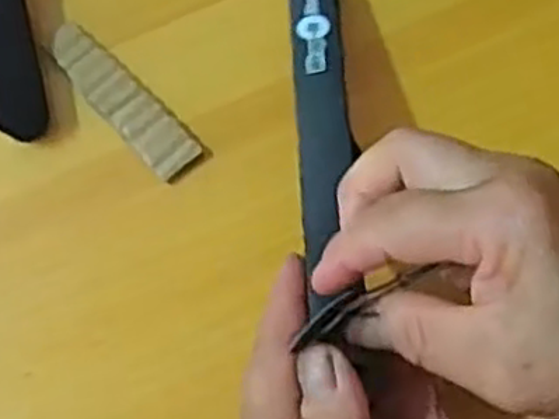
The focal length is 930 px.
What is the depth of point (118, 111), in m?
0.392
